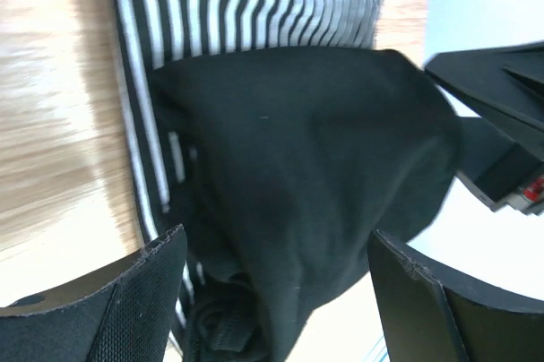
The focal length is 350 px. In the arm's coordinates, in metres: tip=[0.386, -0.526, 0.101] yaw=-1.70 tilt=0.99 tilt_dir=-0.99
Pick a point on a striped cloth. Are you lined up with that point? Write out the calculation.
Striped cloth: at (174, 17)
Going straight down, the gripper lands at: (264, 229)
Error right in the picture ≈ -0.005 m
Error up in the picture ≈ 0.089 m
Picture right, in the arm's axes = (cos(yaw), sin(yaw)) = (cos(-1.70), sin(-1.70)) = (-0.129, -0.992)
Picture up, in the arm's axes = (-sin(yaw), cos(yaw)) = (0.992, -0.129)
Move = error right * picture right + error up * picture up = -0.005 * (-0.129, -0.992) + 0.089 * (0.992, -0.129) = (0.089, -0.007) m
New position = tip + move = (0.386, -0.526) + (0.089, -0.007) = (0.475, -0.533) m
Length of the move = sqrt(0.089^2 + (-0.007)^2) = 0.089 m
Lined up (within 0.02 m)? 0.089 >= 0.02, so no
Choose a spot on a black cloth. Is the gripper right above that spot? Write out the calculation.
Black cloth: at (325, 145)
Going straight down, the gripper lands at: (264, 229)
Error right in the picture ≈ 0.051 m
Error up in the picture ≈ 0.030 m
Picture right, in the arm's axes = (cos(yaw), sin(yaw)) = (cos(-1.70), sin(-1.70)) = (-0.129, -0.992)
Picture up, in the arm's axes = (-sin(yaw), cos(yaw)) = (0.992, -0.129)
Move = error right * picture right + error up * picture up = 0.051 * (-0.129, -0.992) + 0.030 * (0.992, -0.129) = (0.023, -0.054) m
New position = tip + move = (0.386, -0.526) + (0.023, -0.054) = (0.409, -0.580) m
Length of the move = sqrt(0.023^2 + (-0.054)^2) = 0.059 m
Lined up (within 0.02 m)? 0.059 >= 0.02, so no
